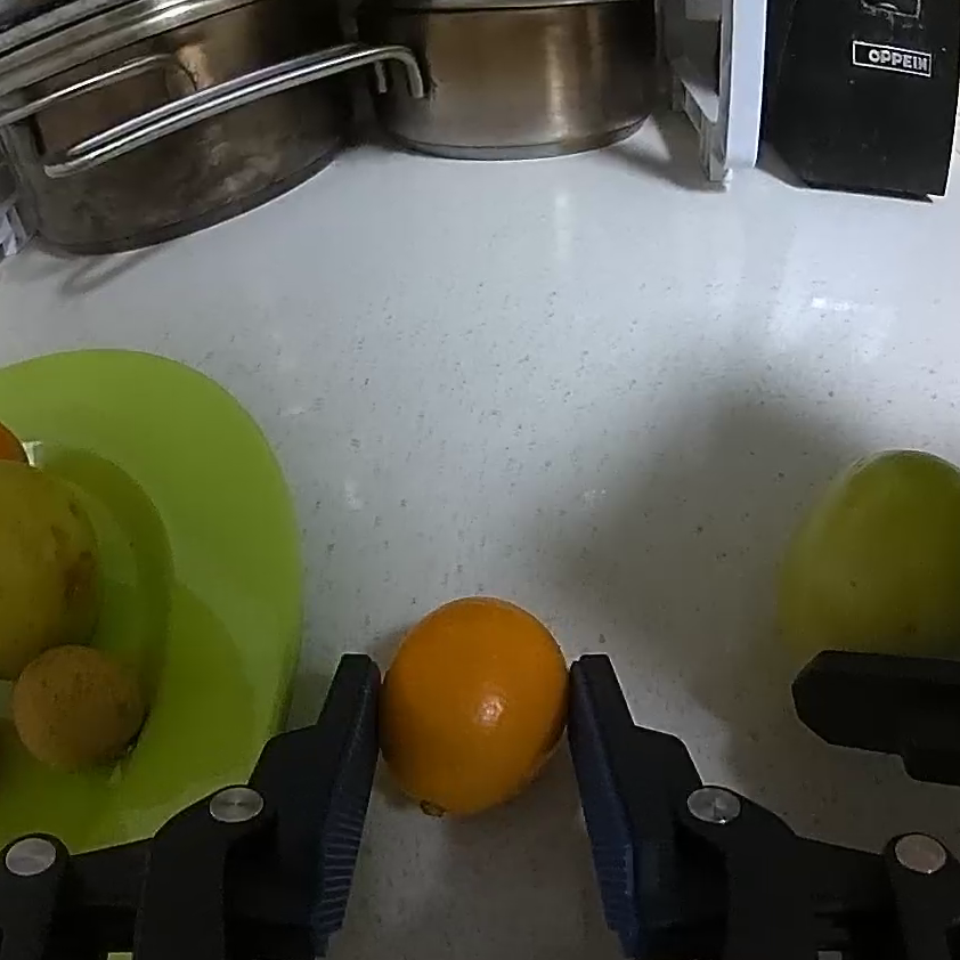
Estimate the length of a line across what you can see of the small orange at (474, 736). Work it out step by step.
Physical size ≈ 3.8 cm
Opposite edges: (474, 596), (474, 814)
Size in pixels = 814 - 596 = 218 px
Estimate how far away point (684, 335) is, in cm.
20.8
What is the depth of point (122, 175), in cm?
25.8
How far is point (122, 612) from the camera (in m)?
0.150
